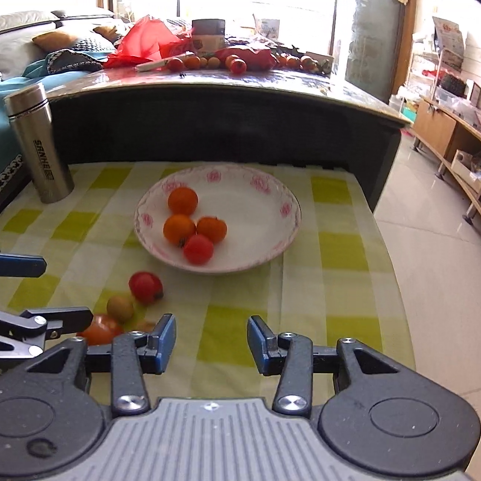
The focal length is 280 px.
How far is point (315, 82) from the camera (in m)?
0.400
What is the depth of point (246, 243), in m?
0.289
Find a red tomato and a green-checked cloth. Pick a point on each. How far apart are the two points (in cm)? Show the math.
Red tomato: pixel (145, 286), depth ≈ 23.9 cm
Green-checked cloth: pixel (332, 288), depth ≈ 25.0 cm
Offset across the image ≈ 17.7 cm
Depth offset = 25.0 - 23.9 = 1.1 cm
Distance = √(offset across the image² + depth offset²) = √(17.7² + 1.1²) = 17.7 cm
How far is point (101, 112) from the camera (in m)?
0.359
